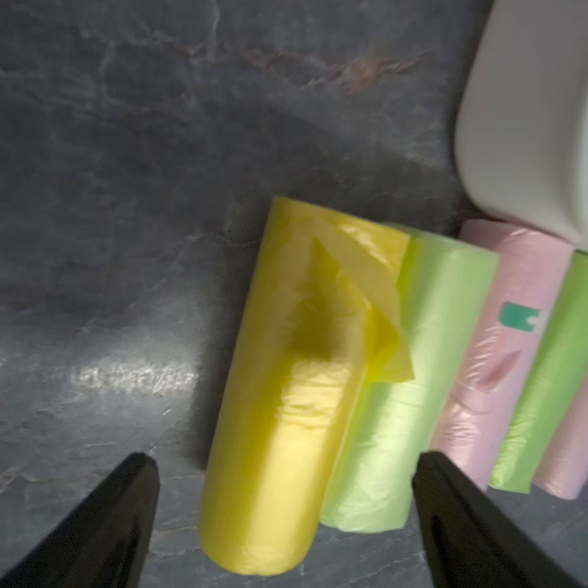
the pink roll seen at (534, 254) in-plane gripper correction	4.4 inches to the right / 1.1 inches up
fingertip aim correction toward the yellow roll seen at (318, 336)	0.5 inches to the right / 0.8 inches up
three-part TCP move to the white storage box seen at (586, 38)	3.9 inches to the right / 4.0 inches up / 2.7 inches forward
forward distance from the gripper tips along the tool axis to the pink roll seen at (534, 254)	3.0 inches
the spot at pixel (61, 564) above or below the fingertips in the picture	below
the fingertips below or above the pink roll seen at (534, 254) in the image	below
